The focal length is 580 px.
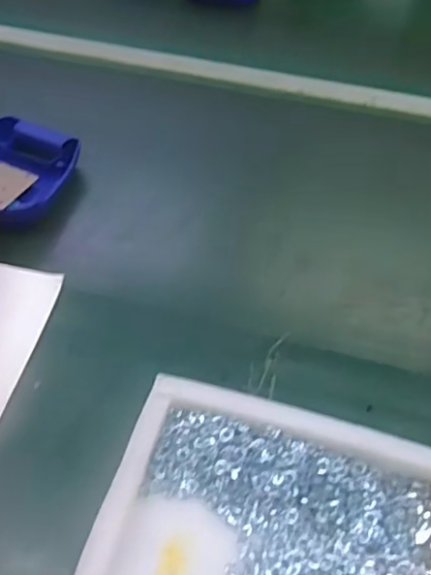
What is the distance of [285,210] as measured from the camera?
839 mm

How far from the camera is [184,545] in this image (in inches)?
18.47

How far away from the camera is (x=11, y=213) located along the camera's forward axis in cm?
67.5

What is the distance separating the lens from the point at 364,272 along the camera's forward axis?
0.71 metres

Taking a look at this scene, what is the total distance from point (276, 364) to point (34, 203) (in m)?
0.34

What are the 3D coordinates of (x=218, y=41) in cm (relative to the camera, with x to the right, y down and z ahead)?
(0.8, -58.2, 132.1)

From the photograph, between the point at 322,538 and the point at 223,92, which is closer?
the point at 322,538

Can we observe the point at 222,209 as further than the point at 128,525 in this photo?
Yes

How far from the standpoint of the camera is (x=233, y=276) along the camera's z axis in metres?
0.68

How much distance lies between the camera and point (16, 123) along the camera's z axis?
777 millimetres

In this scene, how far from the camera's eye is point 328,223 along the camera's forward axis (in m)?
0.82

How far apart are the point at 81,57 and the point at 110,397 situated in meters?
0.70

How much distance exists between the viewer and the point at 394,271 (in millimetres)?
713

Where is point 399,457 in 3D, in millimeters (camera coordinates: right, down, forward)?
(158, 145, 522)

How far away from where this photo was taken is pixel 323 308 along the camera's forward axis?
25.65 inches

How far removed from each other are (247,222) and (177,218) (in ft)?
0.31

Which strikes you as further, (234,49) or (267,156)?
(234,49)

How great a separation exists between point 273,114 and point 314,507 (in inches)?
24.34

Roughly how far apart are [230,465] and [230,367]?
0.12 meters

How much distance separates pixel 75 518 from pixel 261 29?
1167mm

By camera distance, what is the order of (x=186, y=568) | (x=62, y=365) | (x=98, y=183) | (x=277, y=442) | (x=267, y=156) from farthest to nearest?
(x=267, y=156) > (x=98, y=183) > (x=62, y=365) > (x=277, y=442) > (x=186, y=568)

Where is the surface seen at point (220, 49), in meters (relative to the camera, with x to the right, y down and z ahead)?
(0.012, -0.566, 1.334)

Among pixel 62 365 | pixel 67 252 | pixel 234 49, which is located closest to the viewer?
pixel 62 365
